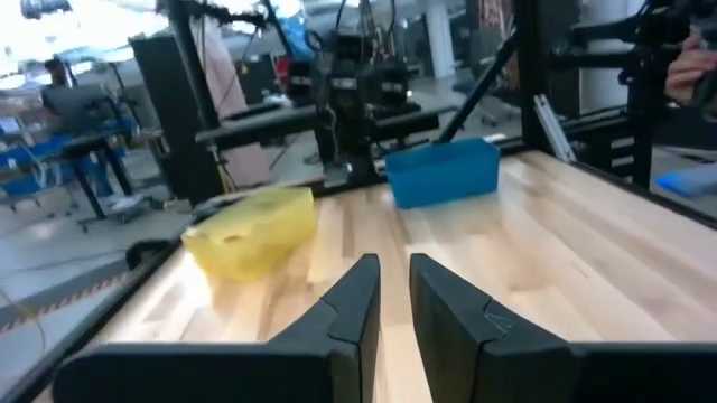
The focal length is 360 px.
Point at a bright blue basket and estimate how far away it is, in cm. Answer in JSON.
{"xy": [444, 172], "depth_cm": 58.5}
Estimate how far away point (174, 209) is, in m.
4.148
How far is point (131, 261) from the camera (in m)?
0.635
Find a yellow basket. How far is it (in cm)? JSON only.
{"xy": [248, 239], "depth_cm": 49.7}
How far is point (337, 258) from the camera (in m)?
0.508
